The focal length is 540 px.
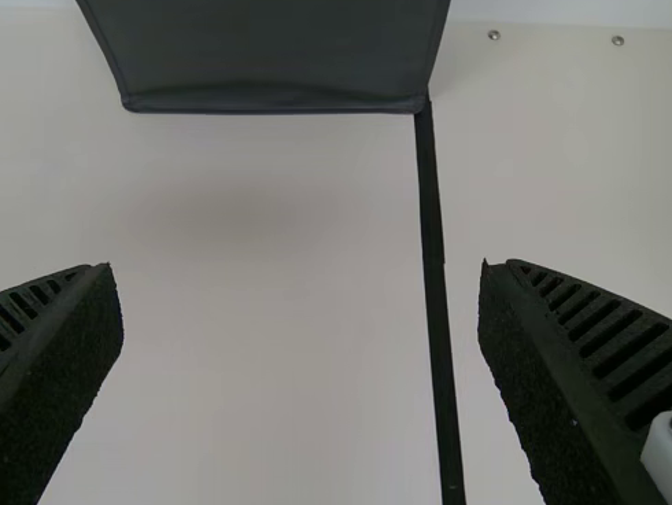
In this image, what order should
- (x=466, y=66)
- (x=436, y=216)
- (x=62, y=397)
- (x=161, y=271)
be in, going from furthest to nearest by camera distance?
(x=466, y=66) > (x=436, y=216) > (x=161, y=271) > (x=62, y=397)

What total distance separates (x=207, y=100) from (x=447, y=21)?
0.932 ft

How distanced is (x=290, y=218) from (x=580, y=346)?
1.347ft

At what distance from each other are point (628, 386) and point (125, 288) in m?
0.434

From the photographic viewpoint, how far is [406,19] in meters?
0.431

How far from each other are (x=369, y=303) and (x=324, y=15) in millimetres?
235

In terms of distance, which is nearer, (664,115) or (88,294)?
(88,294)

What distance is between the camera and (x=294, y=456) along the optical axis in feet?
1.328

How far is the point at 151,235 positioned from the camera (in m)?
0.473

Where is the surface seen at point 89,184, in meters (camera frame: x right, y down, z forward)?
(-0.225, -0.062, 0.491)

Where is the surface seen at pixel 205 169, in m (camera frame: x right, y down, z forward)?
(-0.122, -0.078, 0.502)

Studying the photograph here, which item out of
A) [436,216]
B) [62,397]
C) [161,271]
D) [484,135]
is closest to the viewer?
[62,397]

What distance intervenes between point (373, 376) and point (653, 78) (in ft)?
1.474

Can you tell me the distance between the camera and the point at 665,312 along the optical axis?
1.530 feet

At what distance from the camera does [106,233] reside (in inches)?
18.59

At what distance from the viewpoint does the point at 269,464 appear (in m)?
0.402

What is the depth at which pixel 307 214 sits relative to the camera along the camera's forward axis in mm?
488

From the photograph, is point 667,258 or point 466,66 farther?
point 466,66

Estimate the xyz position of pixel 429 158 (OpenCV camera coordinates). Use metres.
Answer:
(0.091, -0.091, 0.518)

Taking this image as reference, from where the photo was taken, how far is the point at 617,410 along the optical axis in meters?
0.073

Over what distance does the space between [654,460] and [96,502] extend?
1.362 feet

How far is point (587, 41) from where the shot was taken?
59.1 centimetres

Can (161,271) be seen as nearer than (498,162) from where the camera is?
Yes
